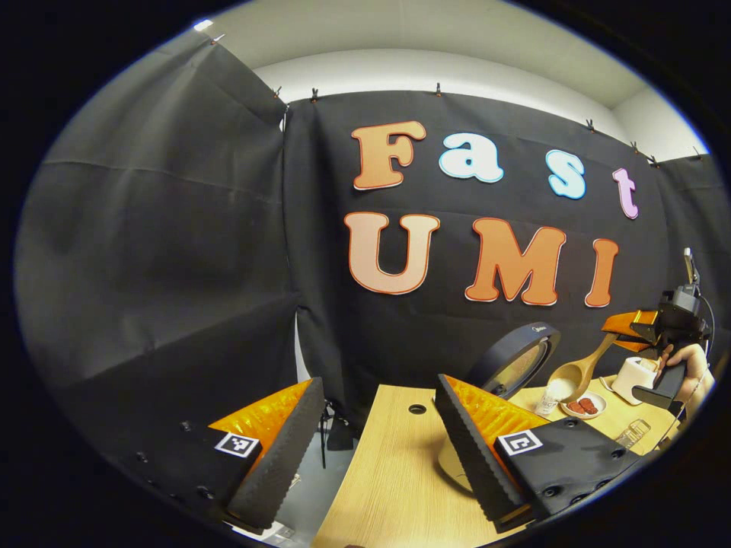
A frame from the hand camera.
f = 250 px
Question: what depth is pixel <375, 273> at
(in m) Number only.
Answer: 0.853

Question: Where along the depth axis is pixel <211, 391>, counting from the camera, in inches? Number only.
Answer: 17.3

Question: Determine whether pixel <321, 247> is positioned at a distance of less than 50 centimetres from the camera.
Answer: no

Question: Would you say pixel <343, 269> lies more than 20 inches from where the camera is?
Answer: yes

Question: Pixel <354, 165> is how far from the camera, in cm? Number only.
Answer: 81.2

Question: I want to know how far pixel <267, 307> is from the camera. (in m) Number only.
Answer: 0.729

